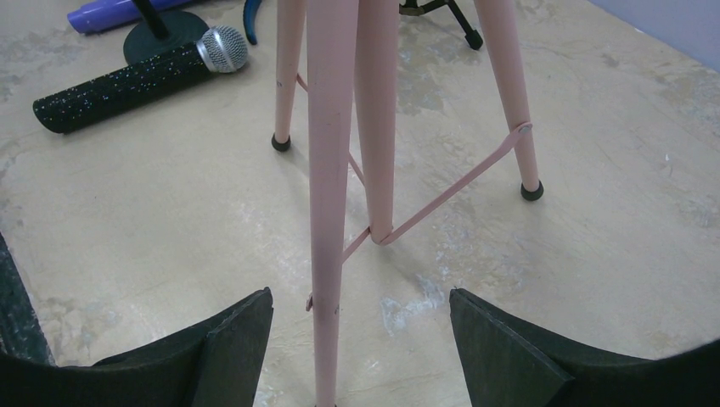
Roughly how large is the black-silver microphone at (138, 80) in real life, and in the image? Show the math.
Actual size ≈ 23.3 cm
Endpoints: (37, 118), (244, 41)
Apparent size = sqrt((244 - 37)^2 + (118 - 41)^2) = 221 px
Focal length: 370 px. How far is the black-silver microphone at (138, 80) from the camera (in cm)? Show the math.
Distance = focal length * actual size / apparent size = 370 * 23.3 / 221 = 39.0 cm
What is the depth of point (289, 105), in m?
0.282
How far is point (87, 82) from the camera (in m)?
0.400
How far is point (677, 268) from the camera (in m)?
0.319
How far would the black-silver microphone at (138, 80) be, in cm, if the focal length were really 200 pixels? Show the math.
Distance = focal length * actual size / apparent size = 200 * 23.3 / 221 = 21.1 cm
